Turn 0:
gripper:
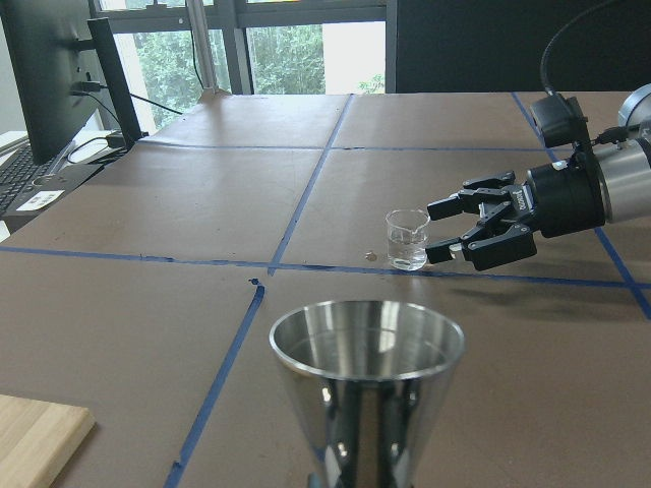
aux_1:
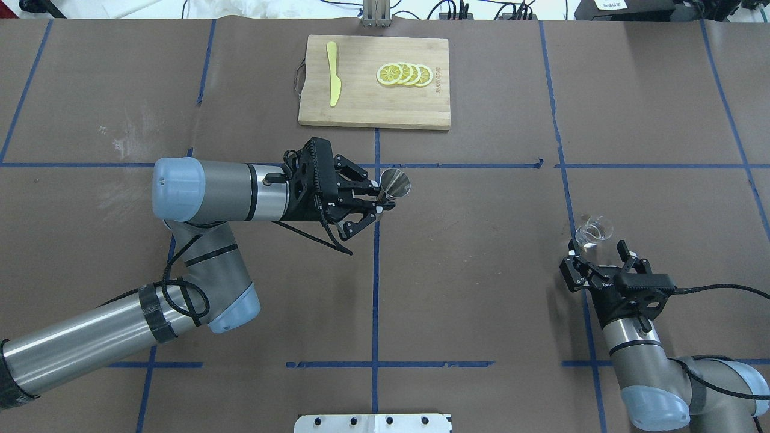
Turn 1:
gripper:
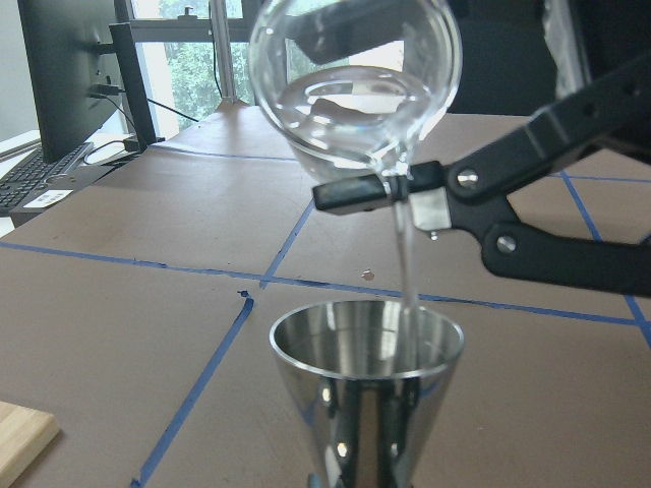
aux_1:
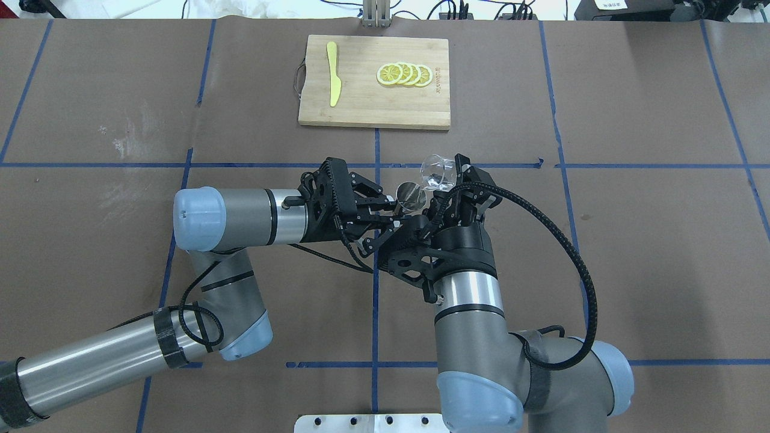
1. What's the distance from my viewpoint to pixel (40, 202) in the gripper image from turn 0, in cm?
84.4
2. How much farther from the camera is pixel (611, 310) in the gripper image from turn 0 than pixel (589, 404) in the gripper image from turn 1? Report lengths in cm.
8.6
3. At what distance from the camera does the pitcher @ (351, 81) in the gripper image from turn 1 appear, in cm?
13.6
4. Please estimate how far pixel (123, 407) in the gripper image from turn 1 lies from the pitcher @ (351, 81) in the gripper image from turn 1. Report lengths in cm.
36.3
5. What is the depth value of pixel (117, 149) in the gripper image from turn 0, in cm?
110.7
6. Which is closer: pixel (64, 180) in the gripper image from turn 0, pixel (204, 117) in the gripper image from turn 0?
pixel (64, 180) in the gripper image from turn 0
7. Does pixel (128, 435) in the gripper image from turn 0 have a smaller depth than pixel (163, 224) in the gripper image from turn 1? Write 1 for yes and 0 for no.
1
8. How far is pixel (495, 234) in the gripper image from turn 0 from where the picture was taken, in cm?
49.7
